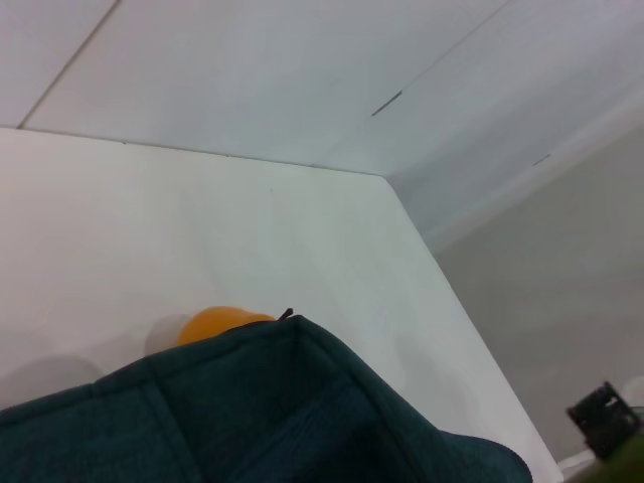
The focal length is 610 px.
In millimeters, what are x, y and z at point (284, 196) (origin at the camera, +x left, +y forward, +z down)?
(36, 687, -54)

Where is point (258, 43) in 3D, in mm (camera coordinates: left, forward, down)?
(46, 486, -159)

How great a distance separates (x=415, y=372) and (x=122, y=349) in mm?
382

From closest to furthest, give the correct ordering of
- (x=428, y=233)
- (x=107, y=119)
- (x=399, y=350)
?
(x=107, y=119) < (x=399, y=350) < (x=428, y=233)

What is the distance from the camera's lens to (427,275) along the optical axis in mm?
868

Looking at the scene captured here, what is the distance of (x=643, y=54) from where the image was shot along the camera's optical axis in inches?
37.50

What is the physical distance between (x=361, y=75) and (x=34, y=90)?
31.1 centimetres

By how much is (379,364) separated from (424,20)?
0.35 meters

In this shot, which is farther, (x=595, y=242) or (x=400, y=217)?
(x=595, y=242)

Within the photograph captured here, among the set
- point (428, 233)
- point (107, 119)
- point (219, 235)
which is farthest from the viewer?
point (428, 233)

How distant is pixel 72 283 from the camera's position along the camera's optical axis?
1.362 feet

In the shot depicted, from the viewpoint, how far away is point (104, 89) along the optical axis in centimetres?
45.2

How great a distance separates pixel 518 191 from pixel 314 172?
2.800 feet

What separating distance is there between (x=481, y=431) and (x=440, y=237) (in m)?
0.86

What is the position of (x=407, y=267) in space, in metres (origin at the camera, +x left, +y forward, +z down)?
(-0.124, 0.833, 0.031)

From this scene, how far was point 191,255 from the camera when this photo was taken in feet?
1.71

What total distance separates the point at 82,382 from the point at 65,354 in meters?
0.02

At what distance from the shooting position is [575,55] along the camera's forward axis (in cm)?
83.1

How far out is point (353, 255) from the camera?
0.74 metres

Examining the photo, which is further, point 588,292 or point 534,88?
point 588,292

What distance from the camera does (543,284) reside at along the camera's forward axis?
158.1 centimetres

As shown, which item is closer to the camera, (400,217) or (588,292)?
(400,217)

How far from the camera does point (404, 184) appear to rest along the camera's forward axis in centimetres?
102.5
